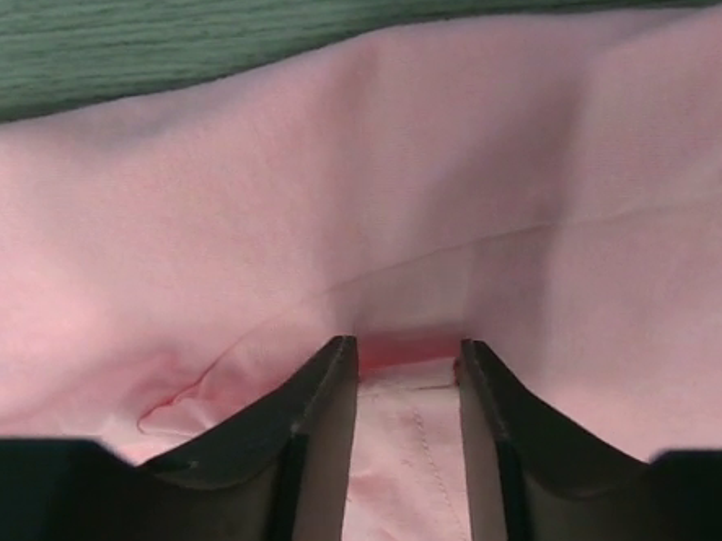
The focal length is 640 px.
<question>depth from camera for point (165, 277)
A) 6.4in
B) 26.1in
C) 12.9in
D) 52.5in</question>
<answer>A</answer>
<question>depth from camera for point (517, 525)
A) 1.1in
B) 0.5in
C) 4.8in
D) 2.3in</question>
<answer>D</answer>
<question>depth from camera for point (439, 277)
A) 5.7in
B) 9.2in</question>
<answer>A</answer>
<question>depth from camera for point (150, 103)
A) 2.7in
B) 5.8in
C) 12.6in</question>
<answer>B</answer>
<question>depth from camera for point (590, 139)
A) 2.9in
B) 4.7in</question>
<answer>B</answer>
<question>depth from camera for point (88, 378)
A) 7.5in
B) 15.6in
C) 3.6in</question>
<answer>A</answer>
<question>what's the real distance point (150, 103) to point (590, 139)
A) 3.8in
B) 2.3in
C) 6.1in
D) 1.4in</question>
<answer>A</answer>
